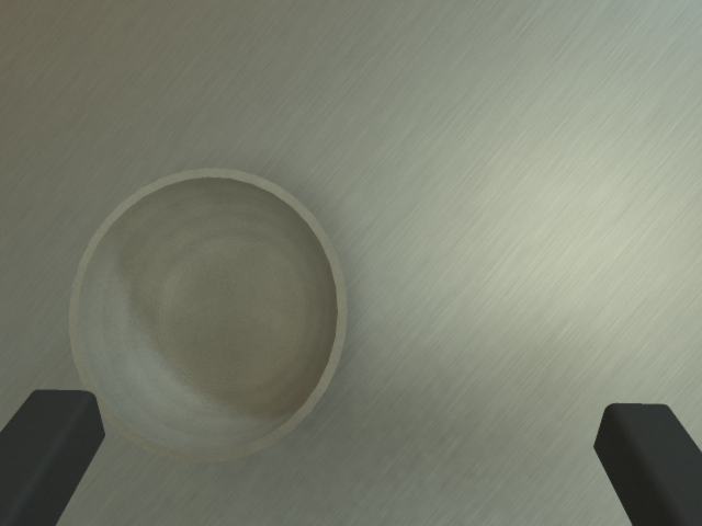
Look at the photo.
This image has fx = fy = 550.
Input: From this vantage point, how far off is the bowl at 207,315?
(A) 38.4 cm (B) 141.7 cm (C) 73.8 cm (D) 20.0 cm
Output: D
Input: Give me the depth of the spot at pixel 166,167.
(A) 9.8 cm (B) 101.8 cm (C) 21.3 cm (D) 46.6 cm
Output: C
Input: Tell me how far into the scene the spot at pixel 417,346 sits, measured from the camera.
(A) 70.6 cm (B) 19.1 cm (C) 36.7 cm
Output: B
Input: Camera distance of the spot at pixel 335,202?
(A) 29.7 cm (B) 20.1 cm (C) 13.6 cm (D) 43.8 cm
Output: B
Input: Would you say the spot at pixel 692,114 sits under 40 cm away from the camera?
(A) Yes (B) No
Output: A
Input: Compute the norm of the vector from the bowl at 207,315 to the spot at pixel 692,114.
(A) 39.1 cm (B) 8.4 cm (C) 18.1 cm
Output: C
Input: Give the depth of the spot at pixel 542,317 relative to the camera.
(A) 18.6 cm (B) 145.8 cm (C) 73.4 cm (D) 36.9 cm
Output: A
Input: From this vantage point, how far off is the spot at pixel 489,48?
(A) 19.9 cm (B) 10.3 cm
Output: A
